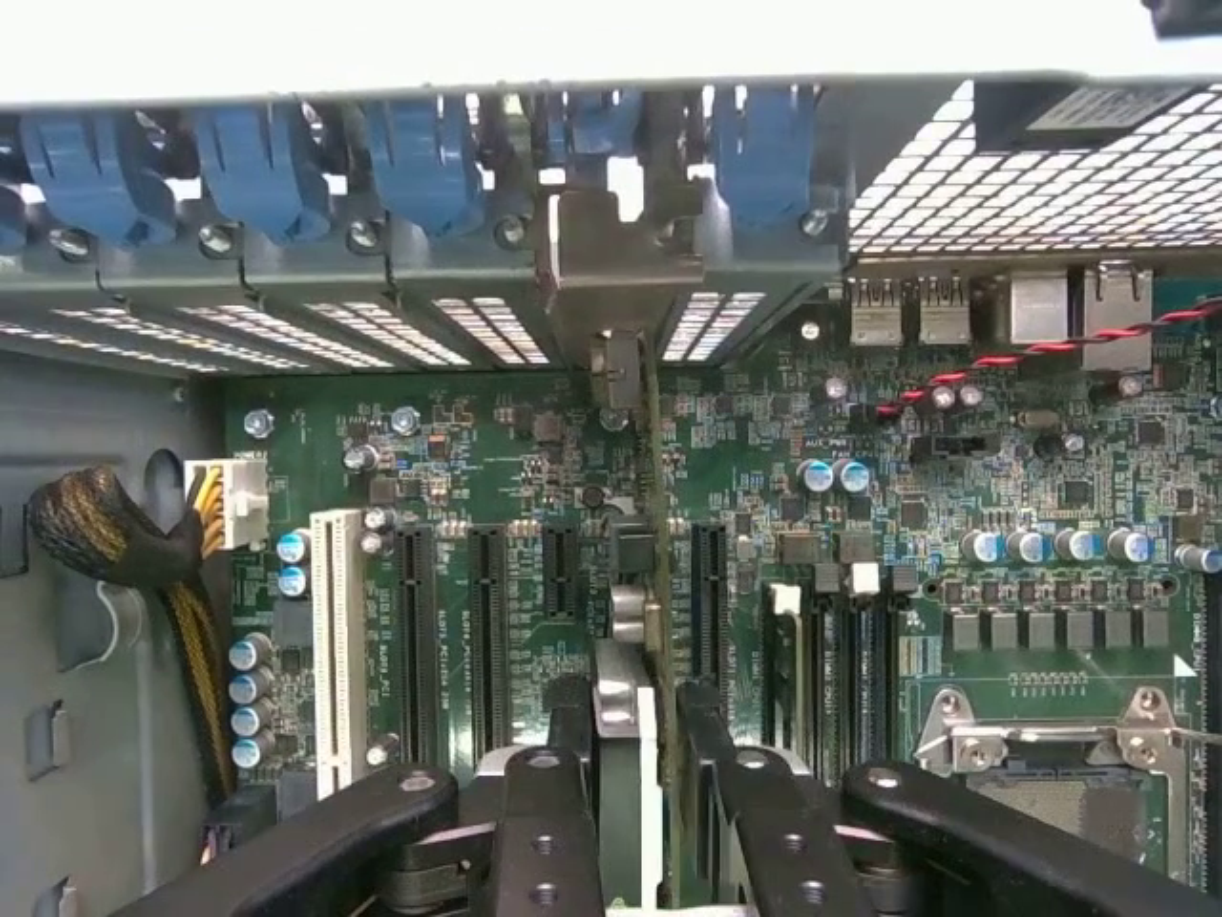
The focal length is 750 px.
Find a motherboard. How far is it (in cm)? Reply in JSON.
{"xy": [957, 587], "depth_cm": 20.8}
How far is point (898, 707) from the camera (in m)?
0.21
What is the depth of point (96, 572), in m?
0.15
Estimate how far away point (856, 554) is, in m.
0.20
